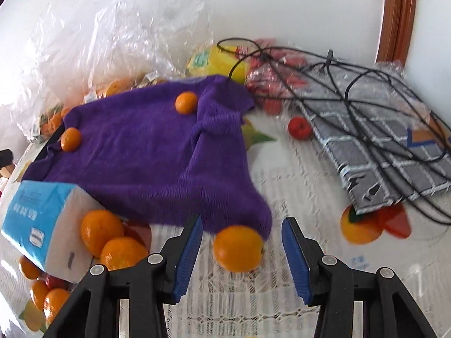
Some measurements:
- Looking at the small red fruit near (299, 128), how wide is it?
- Roughly 3 centimetres.
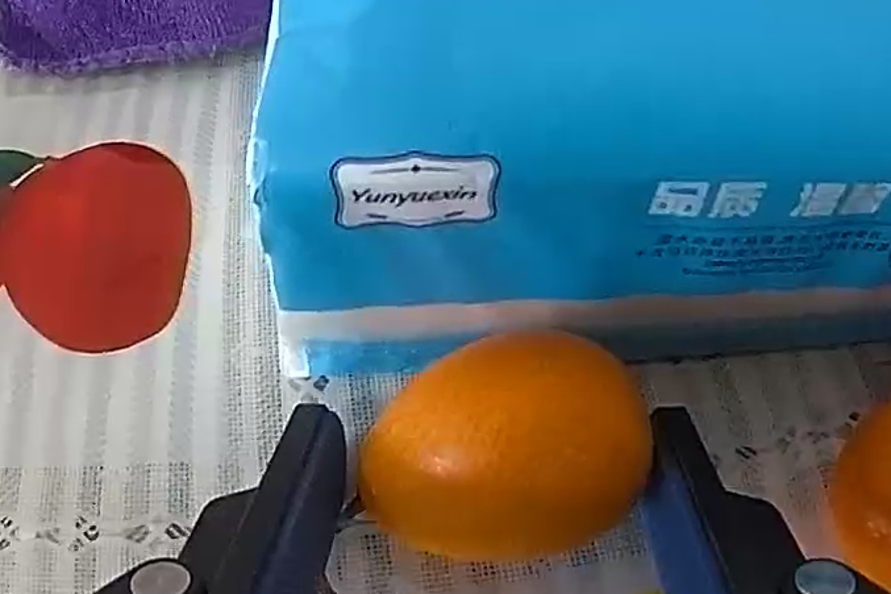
- Looking at the large orange near (511, 468), how wide is it?
- Roughly 4 centimetres.
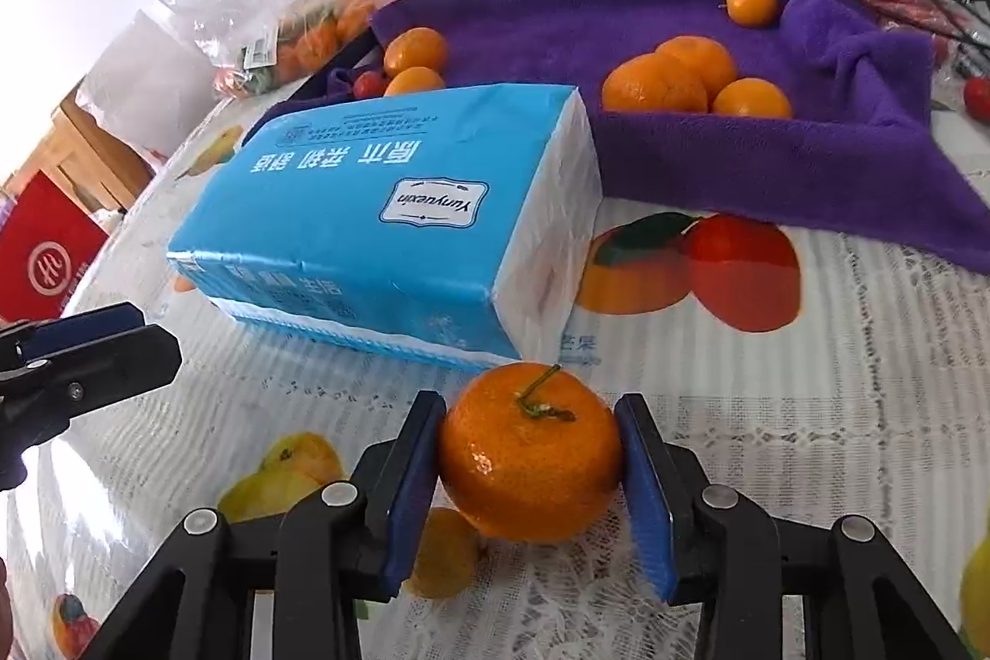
- Looking at the tangerine near (529, 452), how wide is it?
- Roughly 4 centimetres.
